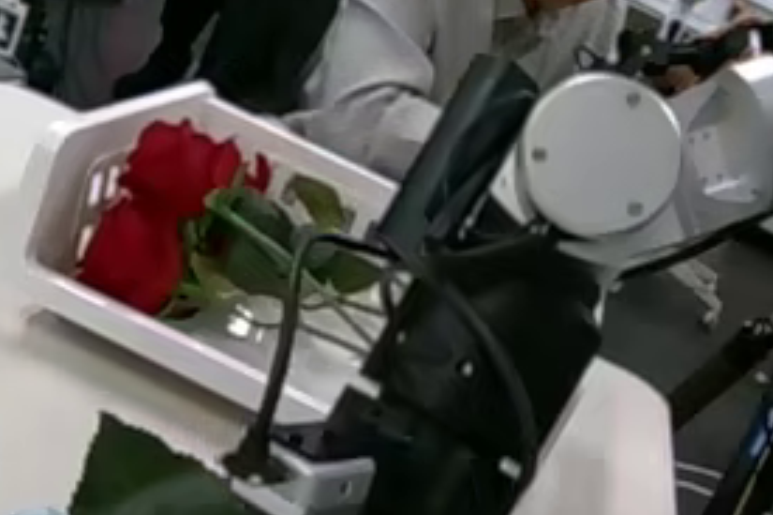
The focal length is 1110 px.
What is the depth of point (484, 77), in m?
0.477
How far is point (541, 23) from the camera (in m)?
1.343
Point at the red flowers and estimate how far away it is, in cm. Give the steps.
Pixel: (158, 218)
Edge pixels: (131, 305), (213, 142)
Span in pixels = sqrt((213 - 131)^2 + (305 - 142)^2) = 182 px
True span ≈ 12.1 cm
Distance = focal length * true span / span in pixels = 1110 * 12.1 / 182 = 73.8 cm
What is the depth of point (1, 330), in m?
0.688
